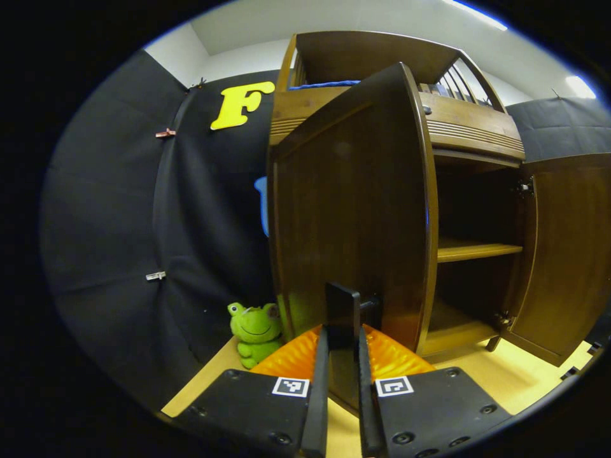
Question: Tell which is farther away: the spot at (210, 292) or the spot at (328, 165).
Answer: spot at (210, 292)

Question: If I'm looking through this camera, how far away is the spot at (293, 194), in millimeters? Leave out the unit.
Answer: 290

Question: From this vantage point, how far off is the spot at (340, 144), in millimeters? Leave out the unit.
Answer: 183

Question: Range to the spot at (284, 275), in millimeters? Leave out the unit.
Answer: 351

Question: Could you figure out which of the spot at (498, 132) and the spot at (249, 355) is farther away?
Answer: spot at (249, 355)

